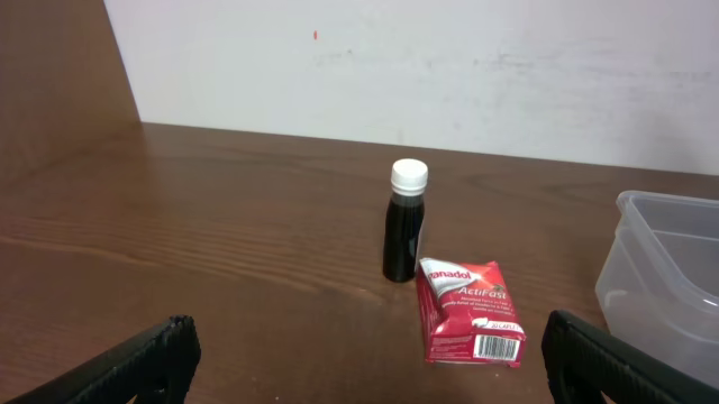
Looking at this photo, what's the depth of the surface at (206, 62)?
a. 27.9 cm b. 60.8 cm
b

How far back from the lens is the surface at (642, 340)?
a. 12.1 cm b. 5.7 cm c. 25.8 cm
c

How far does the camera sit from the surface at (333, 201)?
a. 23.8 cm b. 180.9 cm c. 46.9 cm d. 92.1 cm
c

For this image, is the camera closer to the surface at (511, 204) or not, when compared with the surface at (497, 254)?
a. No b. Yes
a

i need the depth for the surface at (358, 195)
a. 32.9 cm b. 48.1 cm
b

